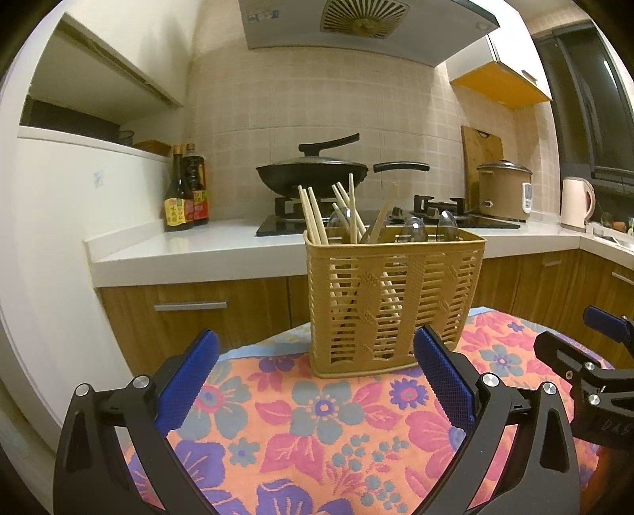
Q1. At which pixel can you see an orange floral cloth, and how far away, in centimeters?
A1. (317,428), 17.5 cm

